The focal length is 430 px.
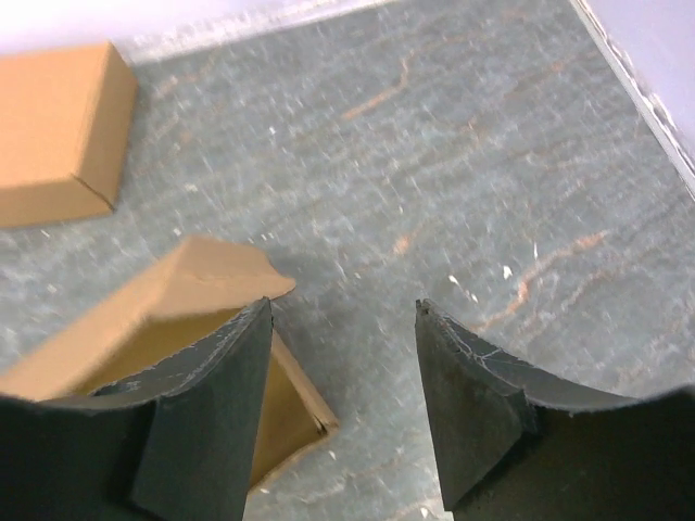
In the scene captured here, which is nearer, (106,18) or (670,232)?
(670,232)

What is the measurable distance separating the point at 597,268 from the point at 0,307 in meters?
0.571

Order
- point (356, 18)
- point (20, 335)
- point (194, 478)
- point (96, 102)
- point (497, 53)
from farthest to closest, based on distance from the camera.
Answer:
1. point (356, 18)
2. point (497, 53)
3. point (96, 102)
4. point (20, 335)
5. point (194, 478)

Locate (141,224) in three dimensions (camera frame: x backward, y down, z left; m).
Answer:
(-0.441, -0.040, 0.215)

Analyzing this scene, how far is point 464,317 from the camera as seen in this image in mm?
363

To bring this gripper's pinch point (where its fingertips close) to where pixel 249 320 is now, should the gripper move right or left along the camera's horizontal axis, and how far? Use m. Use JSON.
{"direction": "left", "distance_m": 0.026}

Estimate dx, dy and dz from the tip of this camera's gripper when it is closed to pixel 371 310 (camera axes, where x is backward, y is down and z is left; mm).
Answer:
(-226, 26, -23)

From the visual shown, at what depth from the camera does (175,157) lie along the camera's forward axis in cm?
47.1

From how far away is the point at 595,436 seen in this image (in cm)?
4.7

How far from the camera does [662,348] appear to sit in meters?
0.335

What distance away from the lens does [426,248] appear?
15.47 inches

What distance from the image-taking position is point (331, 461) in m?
0.331

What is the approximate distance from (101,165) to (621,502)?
499 mm

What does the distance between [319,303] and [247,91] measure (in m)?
0.280

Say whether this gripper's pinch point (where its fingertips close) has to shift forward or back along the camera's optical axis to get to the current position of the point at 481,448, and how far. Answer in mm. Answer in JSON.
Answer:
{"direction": "back", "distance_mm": 72}

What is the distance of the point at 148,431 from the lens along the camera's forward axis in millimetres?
55

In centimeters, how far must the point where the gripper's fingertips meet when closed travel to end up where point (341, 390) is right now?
22.1

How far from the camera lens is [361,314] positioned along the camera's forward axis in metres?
0.375

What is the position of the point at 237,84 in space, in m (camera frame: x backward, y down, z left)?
(-0.504, -0.212, 0.132)

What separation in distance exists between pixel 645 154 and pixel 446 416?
42.5 centimetres

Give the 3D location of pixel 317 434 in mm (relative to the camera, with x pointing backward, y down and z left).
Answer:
(-339, 139, 24)

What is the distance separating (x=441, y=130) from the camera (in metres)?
0.443

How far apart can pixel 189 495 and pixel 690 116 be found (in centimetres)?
52.8

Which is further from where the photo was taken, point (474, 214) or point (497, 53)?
point (497, 53)

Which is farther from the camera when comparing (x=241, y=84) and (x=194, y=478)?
(x=241, y=84)

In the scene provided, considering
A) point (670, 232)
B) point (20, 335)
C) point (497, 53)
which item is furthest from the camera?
point (497, 53)

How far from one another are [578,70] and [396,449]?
16.95 inches
